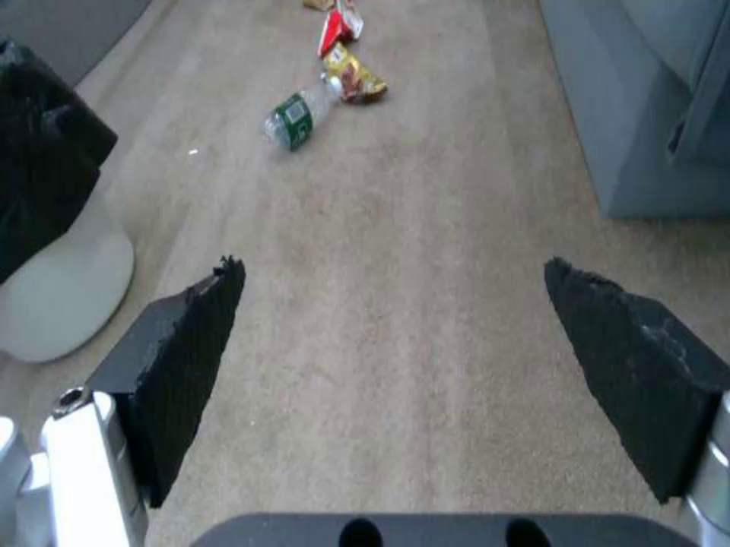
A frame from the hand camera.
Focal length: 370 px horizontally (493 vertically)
Please tell me whether the surface at (67, 413) or the surface at (573, 149) is farther from the camera. Format: JSON
Answer:
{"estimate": "surface at (573, 149)"}
Where along the depth axis is the surface at (150, 450), counting from the camera (mm)? Format: JSON
Answer:
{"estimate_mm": 73}
For this image, determine the depth of the surface at (284, 105). (in mm) Format: JSON
Answer:
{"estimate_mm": 667}
Say the depth of the surface at (367, 188). (in mm) Format: JSON
Answer:
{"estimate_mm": 618}
